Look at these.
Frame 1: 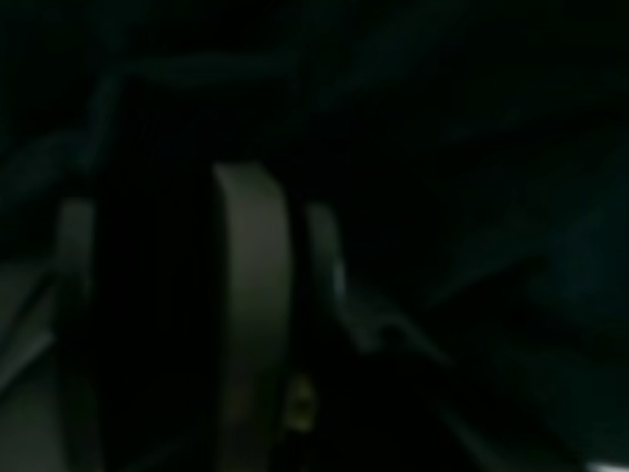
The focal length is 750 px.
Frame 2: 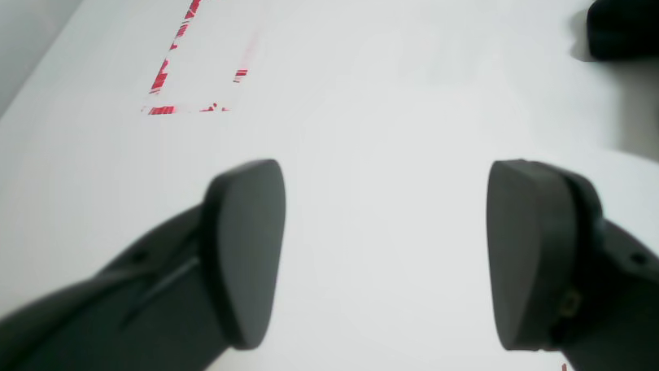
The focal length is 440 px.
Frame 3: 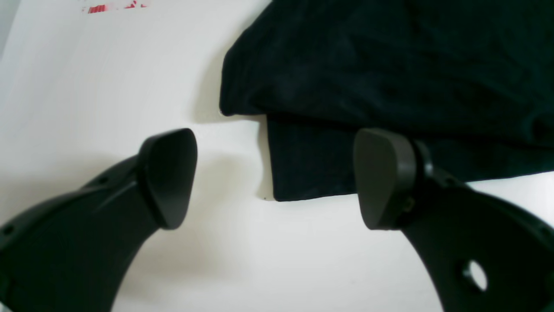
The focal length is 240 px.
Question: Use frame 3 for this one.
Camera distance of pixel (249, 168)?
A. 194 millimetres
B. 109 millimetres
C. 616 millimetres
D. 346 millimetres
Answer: A

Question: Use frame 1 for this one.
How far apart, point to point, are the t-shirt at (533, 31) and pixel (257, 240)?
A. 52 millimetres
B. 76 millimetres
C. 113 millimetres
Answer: A

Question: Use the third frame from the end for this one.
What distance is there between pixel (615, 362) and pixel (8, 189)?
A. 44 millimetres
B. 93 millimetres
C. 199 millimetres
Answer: B

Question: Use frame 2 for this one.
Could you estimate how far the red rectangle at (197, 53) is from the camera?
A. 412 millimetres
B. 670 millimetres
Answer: A

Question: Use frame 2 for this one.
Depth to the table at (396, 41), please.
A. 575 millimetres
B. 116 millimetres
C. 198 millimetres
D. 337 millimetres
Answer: D

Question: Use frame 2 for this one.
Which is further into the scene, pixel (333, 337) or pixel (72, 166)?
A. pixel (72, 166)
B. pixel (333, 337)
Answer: A

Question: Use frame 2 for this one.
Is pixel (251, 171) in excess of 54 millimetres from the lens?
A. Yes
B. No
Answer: A

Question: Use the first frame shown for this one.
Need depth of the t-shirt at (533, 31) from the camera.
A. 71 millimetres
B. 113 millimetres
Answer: B

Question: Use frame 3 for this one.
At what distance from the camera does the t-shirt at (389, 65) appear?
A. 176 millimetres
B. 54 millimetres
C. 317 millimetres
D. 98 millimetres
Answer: A

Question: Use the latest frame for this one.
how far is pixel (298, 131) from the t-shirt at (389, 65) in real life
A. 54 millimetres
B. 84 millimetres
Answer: B

